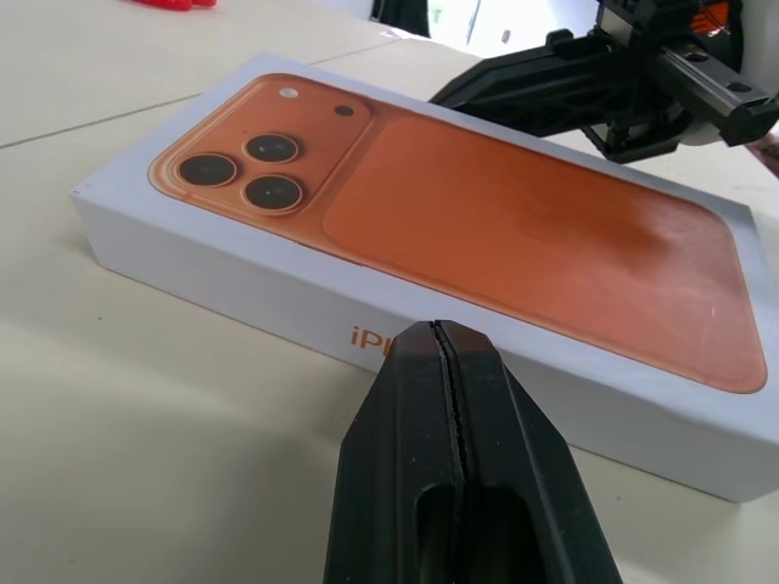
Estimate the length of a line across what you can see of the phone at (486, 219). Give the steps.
Physical span ≈ 15.8 cm
Endpoints: (202, 121), (751, 311)
Apparent span = √((751 - 202)² + (311 - 121)²) = 581 px
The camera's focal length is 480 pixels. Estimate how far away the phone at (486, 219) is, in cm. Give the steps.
Depth = focal length × physical span / apparent span = 480 × 15.8 / 581 = 13.1 cm
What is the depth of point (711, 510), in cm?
11.5
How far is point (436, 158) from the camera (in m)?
0.144
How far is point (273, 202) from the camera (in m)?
0.119
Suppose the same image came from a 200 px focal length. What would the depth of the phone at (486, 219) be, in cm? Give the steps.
Depth = focal length × physical span / apparent span = 200 × 15.8 / 581 = 5.4 cm
